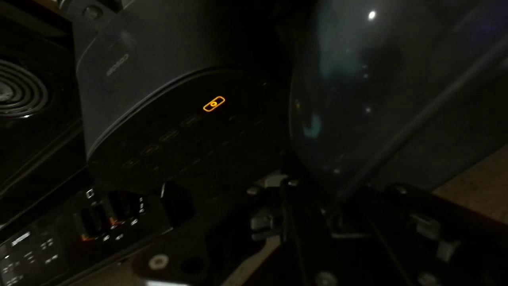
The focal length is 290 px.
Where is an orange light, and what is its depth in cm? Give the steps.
Location: (213, 104)
Endpoints: (205, 111), (223, 97)
Span in the image = √((223 − 205)² + (111 − 97)²) = 23 px
True span ≈ 2.4 cm
Depth = focal length × true span ÷ span in the image = 290 × 2.4 ÷ 23 = 30.3 cm
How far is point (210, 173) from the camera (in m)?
0.414
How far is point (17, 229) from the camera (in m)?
0.624
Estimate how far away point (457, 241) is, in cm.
10.2
